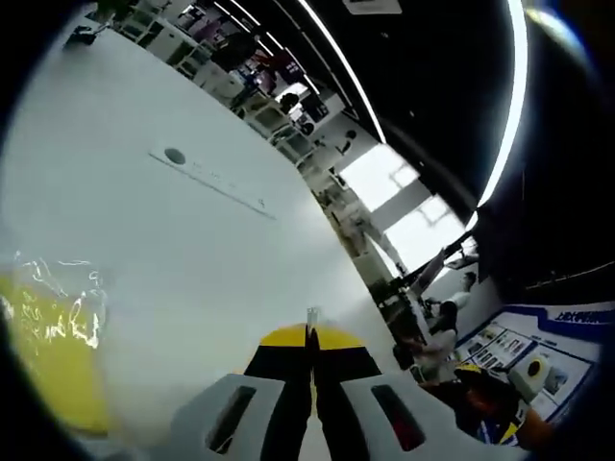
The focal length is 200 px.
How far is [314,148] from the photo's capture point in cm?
301.2

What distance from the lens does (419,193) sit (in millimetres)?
4556

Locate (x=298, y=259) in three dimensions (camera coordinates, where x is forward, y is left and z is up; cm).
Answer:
(41.0, 2.6, -5.9)

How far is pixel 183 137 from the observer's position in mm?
303

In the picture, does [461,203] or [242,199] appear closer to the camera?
[242,199]

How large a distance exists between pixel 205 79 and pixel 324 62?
3848 millimetres

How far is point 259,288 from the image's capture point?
25.9 centimetres

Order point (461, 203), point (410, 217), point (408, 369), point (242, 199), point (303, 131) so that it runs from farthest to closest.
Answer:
point (410, 217), point (461, 203), point (303, 131), point (408, 369), point (242, 199)

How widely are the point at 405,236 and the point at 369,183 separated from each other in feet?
5.549

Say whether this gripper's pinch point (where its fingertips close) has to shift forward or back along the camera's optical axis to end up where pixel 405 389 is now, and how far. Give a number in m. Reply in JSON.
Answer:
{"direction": "back", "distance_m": 0.080}

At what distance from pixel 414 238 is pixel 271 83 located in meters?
4.376

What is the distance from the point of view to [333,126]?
6026 millimetres

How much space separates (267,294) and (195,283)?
0.110 meters

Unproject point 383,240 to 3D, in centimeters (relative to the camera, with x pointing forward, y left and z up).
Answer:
(457.1, -170.5, -23.8)

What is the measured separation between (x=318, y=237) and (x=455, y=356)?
383.0 cm

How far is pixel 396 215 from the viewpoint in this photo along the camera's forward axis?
15.312ft

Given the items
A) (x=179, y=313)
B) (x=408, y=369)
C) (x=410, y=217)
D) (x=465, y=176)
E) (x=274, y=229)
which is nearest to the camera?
(x=179, y=313)

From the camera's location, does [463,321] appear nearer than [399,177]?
Yes

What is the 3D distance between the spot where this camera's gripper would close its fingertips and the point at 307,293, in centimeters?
23.6

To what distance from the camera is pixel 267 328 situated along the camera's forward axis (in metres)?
0.220

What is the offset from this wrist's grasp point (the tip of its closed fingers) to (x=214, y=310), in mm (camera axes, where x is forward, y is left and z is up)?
(52, 94, -30)

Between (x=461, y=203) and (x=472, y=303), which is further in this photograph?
(x=461, y=203)

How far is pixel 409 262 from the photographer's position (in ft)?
13.909

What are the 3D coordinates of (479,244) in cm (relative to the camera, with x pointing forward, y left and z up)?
(65.3, -72.8, -6.0)

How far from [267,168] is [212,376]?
2.018ft

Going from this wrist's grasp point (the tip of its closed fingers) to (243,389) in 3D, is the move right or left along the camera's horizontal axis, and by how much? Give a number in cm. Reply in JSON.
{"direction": "left", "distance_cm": 1.9}

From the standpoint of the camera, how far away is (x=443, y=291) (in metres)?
3.580
